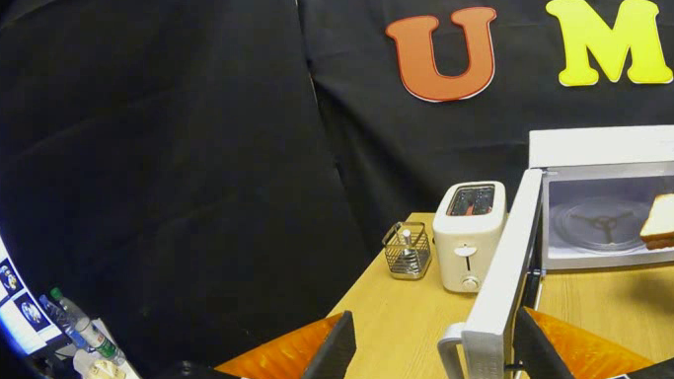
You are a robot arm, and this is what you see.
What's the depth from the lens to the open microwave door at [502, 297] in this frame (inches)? 7.7 in
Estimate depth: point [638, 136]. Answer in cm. 38.3 cm
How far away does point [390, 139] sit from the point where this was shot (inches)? 34.2 in
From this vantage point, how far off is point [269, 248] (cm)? 86.2 cm
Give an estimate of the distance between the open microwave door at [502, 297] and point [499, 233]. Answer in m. 0.275 m
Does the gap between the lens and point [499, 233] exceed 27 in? no
